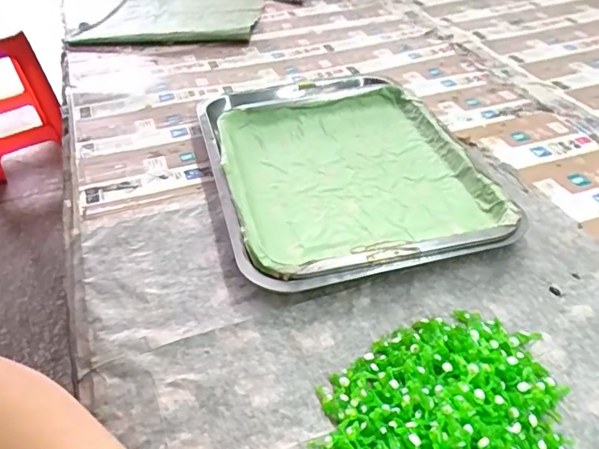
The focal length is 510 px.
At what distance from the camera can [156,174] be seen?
1.840ft

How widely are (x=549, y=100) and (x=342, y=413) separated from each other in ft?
1.764

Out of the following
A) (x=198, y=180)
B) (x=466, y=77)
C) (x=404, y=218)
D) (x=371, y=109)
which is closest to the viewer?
(x=404, y=218)

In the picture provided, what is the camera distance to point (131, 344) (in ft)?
1.264

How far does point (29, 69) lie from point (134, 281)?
1.619 m

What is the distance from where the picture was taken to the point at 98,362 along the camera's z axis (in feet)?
1.223

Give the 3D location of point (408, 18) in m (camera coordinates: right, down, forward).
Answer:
(0.190, -0.358, 0.897)

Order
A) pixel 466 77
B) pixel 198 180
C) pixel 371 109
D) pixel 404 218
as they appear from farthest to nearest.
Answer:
pixel 466 77, pixel 371 109, pixel 198 180, pixel 404 218

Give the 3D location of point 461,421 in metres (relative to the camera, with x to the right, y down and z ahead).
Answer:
(0.095, 0.116, 0.304)

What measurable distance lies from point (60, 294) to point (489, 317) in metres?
1.238

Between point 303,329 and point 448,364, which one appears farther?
point 303,329

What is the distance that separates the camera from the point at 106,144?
0.617 meters

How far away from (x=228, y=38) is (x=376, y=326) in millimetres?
614

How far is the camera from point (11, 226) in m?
1.583

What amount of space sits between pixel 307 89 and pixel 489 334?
0.404 meters

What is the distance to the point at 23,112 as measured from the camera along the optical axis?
187.1 cm

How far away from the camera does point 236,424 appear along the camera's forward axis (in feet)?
1.108

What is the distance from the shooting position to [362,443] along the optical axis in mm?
314

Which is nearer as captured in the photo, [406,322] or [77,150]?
[406,322]

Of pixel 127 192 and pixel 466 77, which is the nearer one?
pixel 127 192

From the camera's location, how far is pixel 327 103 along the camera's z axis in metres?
0.646

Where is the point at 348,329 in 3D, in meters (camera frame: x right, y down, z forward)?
(0.037, 0.080, 0.395)

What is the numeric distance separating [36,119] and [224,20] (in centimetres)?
124.0
